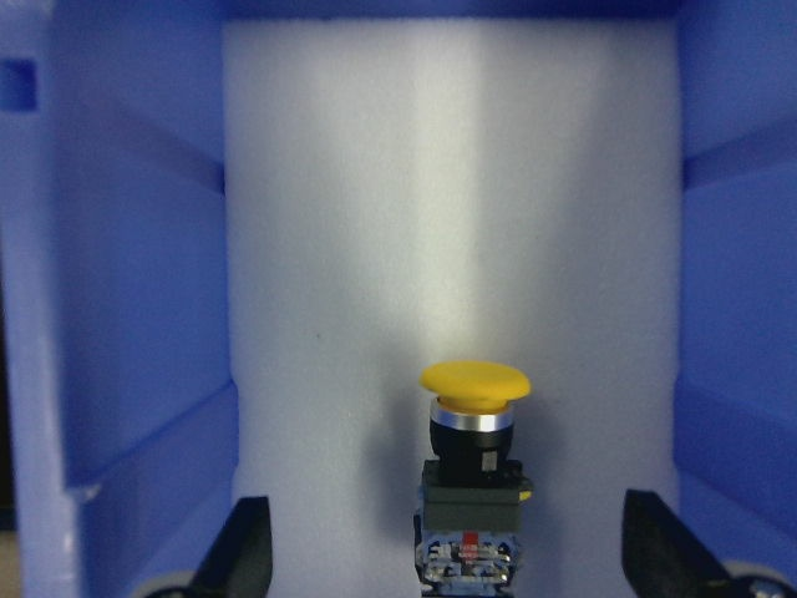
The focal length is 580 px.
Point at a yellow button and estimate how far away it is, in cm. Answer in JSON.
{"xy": [471, 386], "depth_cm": 20.1}
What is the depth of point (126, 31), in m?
0.14
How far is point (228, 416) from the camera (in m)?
0.21
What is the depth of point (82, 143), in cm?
12.5
